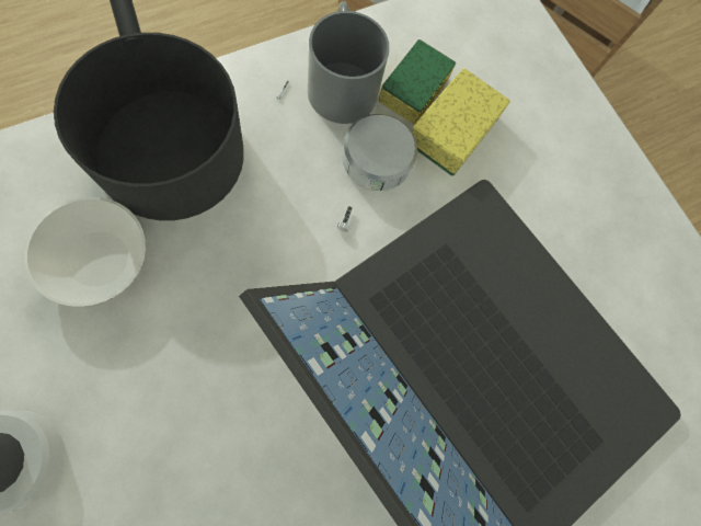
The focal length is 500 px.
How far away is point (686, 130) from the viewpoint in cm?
154.4

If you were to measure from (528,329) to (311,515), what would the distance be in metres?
0.30

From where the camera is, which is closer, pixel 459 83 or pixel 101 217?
pixel 101 217

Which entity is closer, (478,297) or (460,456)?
(460,456)

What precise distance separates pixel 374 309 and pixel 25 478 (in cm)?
35.3

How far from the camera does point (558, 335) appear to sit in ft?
1.79

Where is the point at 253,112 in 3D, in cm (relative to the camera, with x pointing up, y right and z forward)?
(18.0, -11.6, 59.6)

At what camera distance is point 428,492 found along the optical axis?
1.190ft

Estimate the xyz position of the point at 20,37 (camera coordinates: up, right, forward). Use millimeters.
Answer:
(631, -925, 1392)

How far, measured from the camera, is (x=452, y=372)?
52.3 centimetres

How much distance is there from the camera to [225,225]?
21.78 inches

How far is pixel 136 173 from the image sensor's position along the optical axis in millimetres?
555

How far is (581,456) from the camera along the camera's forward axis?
51.2cm

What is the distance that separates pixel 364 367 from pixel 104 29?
1.45 m

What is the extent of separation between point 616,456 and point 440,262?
270 millimetres

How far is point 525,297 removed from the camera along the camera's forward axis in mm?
554

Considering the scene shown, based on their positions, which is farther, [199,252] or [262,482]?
[199,252]

